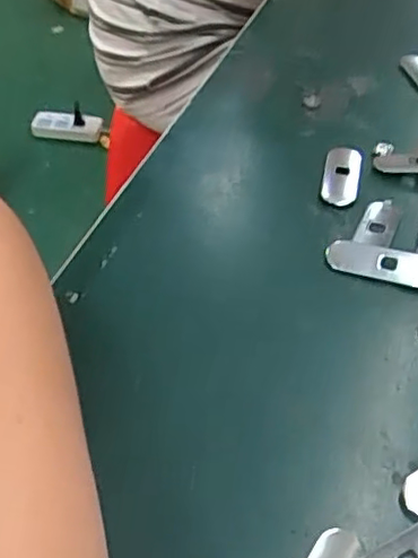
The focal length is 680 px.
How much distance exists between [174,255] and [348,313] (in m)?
0.091

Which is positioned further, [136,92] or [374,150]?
[136,92]

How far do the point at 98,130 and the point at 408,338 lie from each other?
4.503 feet

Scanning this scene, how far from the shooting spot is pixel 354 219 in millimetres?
355

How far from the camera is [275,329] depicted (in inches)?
12.08

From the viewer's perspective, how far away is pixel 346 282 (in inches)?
12.74

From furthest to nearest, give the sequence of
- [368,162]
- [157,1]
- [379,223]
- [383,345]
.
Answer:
[157,1] → [368,162] → [379,223] → [383,345]

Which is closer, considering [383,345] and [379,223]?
[383,345]

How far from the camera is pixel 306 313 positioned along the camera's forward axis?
311 millimetres

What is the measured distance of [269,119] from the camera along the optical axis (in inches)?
16.90

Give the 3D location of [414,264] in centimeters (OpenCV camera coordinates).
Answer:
(9.8, -0.6, 32.6)

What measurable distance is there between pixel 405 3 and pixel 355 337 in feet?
1.499

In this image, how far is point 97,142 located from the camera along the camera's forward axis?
1586 mm

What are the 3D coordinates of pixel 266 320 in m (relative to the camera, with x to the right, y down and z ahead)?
(0.026, 0.019, 0.311)

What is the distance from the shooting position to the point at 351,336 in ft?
0.979

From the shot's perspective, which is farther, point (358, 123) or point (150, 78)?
point (150, 78)

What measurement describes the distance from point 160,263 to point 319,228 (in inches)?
3.27

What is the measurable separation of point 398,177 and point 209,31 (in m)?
0.475

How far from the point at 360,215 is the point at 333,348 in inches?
3.59

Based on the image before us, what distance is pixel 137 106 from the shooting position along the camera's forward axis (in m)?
0.865

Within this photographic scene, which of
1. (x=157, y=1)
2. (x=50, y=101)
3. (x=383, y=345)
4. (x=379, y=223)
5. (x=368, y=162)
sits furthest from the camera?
(x=50, y=101)

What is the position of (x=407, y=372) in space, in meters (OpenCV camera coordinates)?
(0.083, 0.039, 0.282)

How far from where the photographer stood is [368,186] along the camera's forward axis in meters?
0.374
